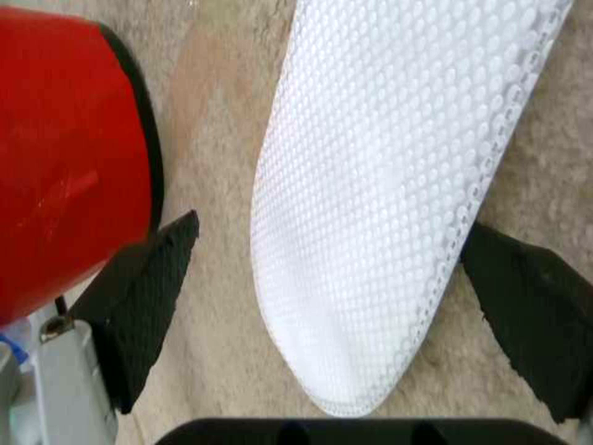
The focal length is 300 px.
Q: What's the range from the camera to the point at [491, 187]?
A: It's 10.5 centimetres away.
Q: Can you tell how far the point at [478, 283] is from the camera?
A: About 10.0 centimetres from the camera.
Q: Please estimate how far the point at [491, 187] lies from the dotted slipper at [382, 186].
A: About 3.8 centimetres apart.
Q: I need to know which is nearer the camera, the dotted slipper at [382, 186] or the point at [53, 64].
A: Closer: the dotted slipper at [382, 186]
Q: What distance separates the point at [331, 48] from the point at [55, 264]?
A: About 23.6 centimetres apart.
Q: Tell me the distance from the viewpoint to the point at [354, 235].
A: It's roughly 13.8 centimetres from the lens.
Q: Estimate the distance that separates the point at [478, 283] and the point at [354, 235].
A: roughly 5.2 centimetres
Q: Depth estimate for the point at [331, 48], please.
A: Somewhere near 12.9 centimetres.
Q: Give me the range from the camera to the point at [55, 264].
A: About 22.6 centimetres from the camera.
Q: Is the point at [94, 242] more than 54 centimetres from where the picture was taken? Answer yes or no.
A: no
